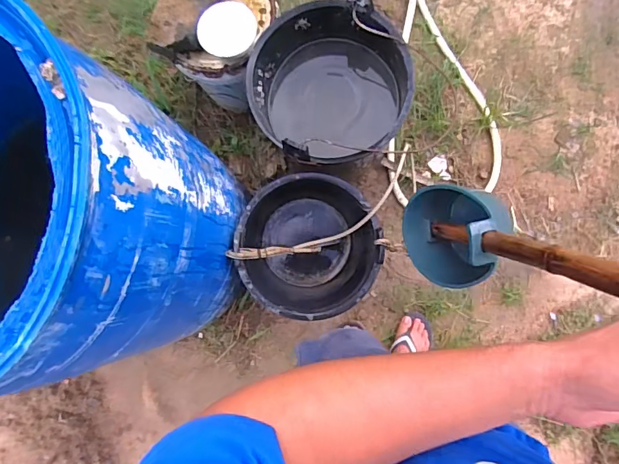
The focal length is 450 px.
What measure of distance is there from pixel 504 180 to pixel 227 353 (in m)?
0.97

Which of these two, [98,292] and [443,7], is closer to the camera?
[98,292]

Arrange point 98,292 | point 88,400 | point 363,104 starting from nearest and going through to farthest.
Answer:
1. point 98,292
2. point 363,104
3. point 88,400

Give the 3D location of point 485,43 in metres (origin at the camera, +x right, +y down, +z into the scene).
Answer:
(0.542, -0.579, 1.354)

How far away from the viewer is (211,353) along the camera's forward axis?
4.438 ft

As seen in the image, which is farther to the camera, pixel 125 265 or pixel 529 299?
pixel 529 299

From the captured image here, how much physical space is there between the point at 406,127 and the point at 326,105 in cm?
27.8

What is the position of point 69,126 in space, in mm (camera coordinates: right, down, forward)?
(-280, -123, 544)

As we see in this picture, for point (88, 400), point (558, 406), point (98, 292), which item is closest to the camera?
point (558, 406)

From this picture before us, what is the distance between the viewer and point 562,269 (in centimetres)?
51.5

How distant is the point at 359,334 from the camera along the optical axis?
0.82m

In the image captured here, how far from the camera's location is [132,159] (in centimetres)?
63.7

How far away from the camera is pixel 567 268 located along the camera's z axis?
505 millimetres

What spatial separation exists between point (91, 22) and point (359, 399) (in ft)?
5.28

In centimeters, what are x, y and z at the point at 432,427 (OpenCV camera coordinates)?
(8.5, 13.5, 30.9)

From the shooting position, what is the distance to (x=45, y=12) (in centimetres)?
144.5

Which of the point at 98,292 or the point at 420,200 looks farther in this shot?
the point at 420,200

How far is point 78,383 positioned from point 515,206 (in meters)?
1.38

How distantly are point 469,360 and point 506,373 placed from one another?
0.03 metres

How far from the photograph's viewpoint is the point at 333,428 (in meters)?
0.31

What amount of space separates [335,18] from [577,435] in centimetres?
124.7

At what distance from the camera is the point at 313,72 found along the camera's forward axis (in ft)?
3.96

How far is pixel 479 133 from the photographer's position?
1310 mm
